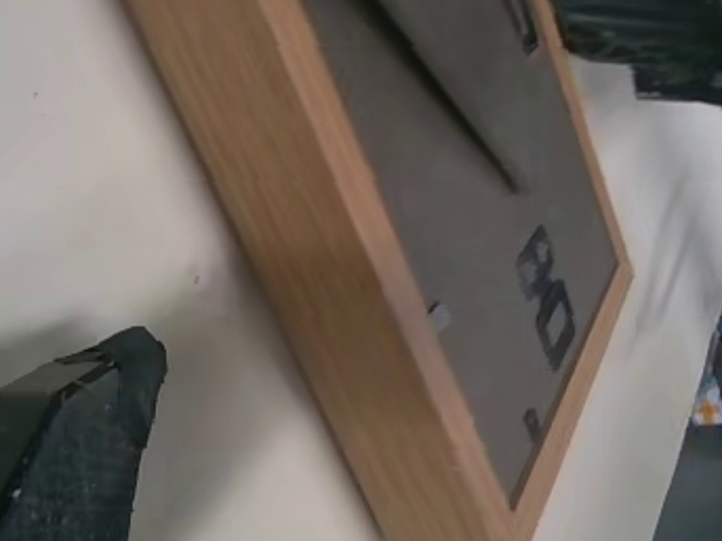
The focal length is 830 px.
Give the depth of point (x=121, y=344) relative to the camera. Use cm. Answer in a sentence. The estimated depth of point (x=121, y=344) from the camera is 8.9cm.
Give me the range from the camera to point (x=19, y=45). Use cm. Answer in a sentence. Point (x=19, y=45) appears at a camera distance of 10.3cm.
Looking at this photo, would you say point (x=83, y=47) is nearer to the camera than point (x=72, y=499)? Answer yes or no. no
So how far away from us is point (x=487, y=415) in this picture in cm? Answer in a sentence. Point (x=487, y=415) has a depth from the camera of 14.3cm.
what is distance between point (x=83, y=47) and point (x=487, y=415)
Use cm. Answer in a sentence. The 3D distance between point (x=83, y=47) and point (x=487, y=415) comes to 8.6cm.
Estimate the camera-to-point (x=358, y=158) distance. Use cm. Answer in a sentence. The camera sees point (x=358, y=158) at a depth of 12.0cm.
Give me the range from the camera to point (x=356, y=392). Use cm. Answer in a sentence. The camera is separated from point (x=356, y=392) by 13.1cm.
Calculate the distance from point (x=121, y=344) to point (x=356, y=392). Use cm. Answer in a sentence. Point (x=121, y=344) and point (x=356, y=392) sit about 5.1cm from each other.
